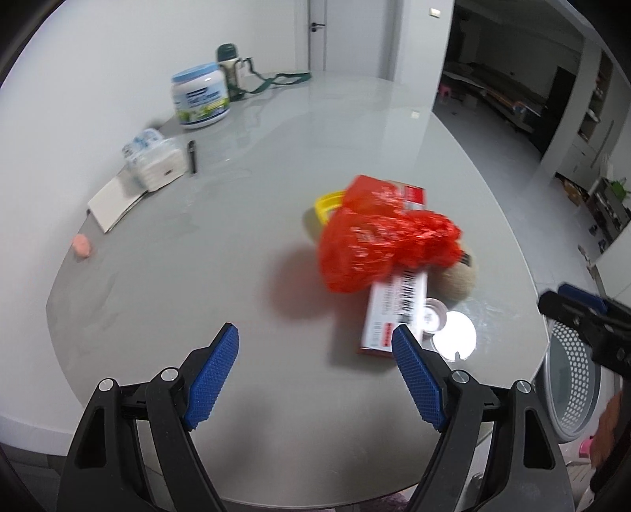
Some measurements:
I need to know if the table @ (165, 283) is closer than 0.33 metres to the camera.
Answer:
Yes.
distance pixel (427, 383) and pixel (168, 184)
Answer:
~0.469 metres.
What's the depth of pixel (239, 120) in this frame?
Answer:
~0.505 metres.
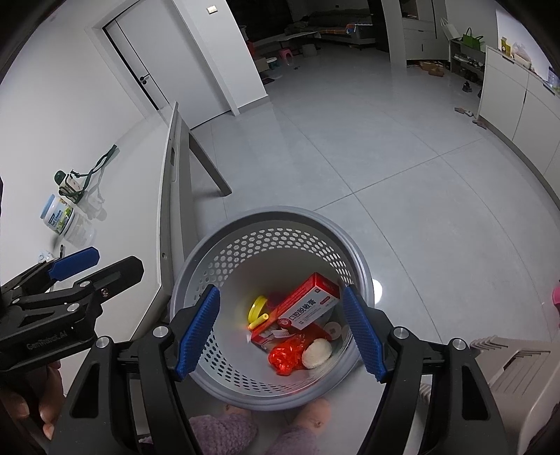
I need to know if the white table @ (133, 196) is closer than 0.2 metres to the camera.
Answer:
No.
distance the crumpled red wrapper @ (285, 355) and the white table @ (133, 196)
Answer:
~0.496 metres.
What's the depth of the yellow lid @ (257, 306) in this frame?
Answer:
~0.447 metres.
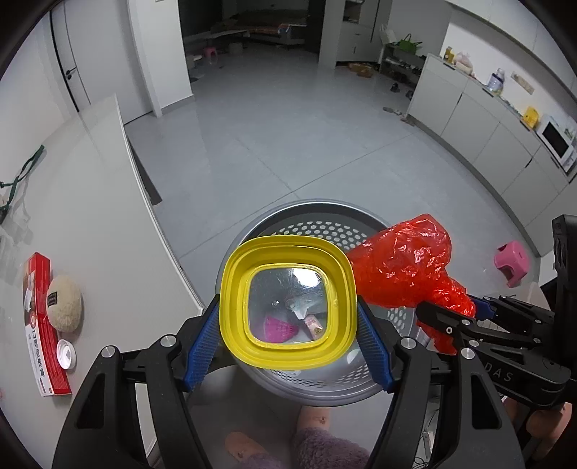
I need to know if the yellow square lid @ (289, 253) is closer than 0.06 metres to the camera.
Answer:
No.
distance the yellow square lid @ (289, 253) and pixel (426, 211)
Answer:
~1.451 metres.
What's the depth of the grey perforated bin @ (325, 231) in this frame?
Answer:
~0.346 metres.
